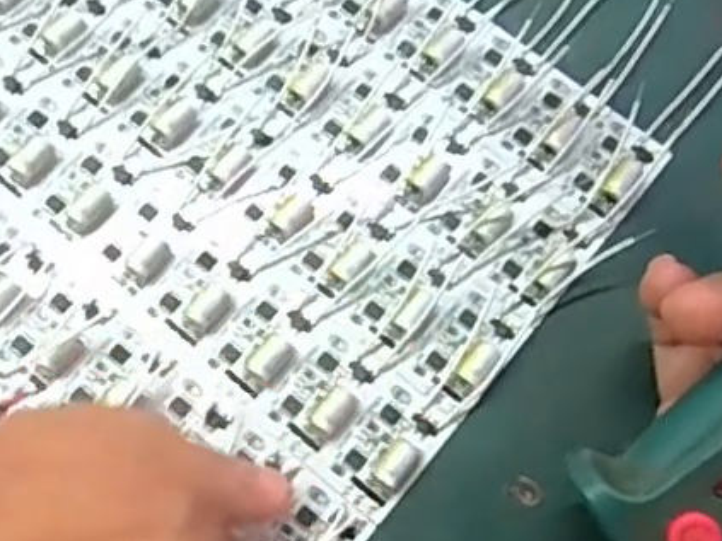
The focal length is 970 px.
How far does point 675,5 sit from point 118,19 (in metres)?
0.171

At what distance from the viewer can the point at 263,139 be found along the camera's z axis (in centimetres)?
28.7

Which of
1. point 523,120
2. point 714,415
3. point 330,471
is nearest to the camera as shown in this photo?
point 714,415

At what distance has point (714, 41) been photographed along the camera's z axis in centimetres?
29.7

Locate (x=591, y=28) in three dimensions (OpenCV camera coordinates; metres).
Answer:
(0.071, -0.075, 0.300)

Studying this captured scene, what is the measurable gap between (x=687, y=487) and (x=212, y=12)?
0.190 meters

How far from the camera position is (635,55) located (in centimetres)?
29.7

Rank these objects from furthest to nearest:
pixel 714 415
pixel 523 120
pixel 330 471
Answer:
pixel 523 120 → pixel 330 471 → pixel 714 415

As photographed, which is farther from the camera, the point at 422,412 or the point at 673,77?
the point at 673,77

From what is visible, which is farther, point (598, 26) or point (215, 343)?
point (598, 26)

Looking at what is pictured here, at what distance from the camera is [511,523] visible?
0.854 feet

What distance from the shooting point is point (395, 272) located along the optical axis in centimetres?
27.7

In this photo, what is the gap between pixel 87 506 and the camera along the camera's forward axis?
19.8 centimetres

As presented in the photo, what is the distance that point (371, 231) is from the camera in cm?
27.9

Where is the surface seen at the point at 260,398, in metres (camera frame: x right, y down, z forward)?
(-0.027, 0.035, 0.266)

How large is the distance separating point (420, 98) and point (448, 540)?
0.419 ft

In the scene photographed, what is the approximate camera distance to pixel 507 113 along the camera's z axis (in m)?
0.291

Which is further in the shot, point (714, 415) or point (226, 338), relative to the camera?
point (226, 338)

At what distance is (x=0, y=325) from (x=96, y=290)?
0.027 metres

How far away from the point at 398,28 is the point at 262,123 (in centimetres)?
5.2

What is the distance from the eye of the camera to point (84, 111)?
11.28 inches

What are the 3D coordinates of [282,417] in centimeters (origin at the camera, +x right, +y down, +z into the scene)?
(-2.1, 4.0, 26.4)
